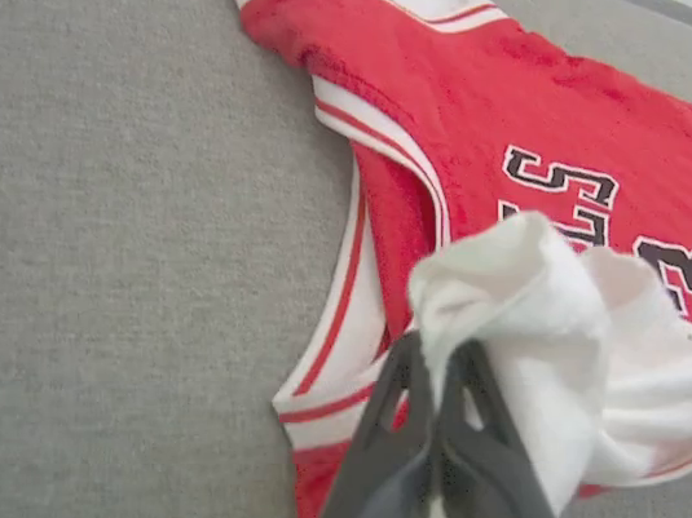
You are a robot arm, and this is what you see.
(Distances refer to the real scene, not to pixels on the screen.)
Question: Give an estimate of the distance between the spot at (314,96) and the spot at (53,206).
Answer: 115 millimeters.

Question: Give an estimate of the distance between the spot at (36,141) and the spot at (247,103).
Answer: 78 millimeters.

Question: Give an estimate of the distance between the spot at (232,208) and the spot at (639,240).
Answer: 199 millimeters.

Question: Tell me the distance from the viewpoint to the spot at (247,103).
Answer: 261 millimeters.

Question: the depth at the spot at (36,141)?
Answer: 221 millimeters.

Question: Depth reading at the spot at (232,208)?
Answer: 232 millimeters.

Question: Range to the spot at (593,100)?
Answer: 356 millimeters.

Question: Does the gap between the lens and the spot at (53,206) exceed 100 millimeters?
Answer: Yes.

